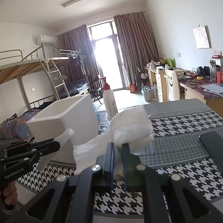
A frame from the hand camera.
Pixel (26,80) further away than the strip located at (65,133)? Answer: Yep
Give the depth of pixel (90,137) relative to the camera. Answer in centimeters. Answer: I'd say 35.9 centimeters.
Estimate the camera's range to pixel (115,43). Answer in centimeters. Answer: I'd say 345.6 centimeters.
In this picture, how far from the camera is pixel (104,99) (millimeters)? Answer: Estimated at 450 millimeters.
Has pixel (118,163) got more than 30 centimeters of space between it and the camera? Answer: Nope
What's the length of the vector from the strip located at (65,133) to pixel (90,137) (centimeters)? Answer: Close to 18.2 centimeters.
